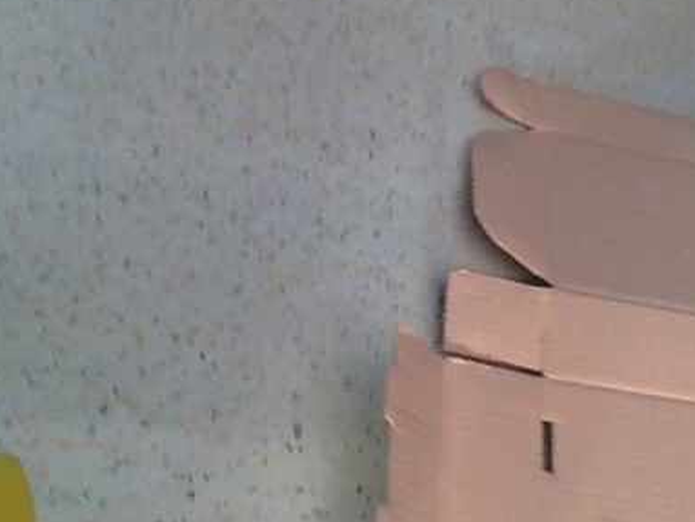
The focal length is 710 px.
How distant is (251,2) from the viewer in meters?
0.333

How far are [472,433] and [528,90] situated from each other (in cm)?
20.2

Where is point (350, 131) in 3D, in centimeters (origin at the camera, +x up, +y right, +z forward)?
(5.9, 0.1, 32.0)

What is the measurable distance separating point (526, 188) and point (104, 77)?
19.9 cm

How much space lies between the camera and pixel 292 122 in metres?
0.309

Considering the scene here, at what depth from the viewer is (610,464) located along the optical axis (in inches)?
11.07

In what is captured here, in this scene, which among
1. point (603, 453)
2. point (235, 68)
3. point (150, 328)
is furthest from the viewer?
point (235, 68)

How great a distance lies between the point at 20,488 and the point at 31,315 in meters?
0.150

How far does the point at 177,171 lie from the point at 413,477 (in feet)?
0.474

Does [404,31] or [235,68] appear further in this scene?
[404,31]

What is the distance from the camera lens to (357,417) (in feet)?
0.851

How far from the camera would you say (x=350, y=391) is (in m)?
0.263

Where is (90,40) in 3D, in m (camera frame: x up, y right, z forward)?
(0.090, -0.105, 0.288)

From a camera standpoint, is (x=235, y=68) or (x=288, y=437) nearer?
(x=288, y=437)

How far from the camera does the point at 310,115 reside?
0.315 metres

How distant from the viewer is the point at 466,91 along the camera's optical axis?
36.4cm

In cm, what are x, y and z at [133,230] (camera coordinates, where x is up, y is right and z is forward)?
(1.1, -7.7, 25.8)

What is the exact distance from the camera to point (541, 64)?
1.312ft

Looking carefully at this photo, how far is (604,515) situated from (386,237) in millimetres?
138

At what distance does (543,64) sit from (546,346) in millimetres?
182

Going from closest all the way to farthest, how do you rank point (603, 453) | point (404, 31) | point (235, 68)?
point (603, 453), point (235, 68), point (404, 31)

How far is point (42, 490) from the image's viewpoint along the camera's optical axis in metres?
0.211
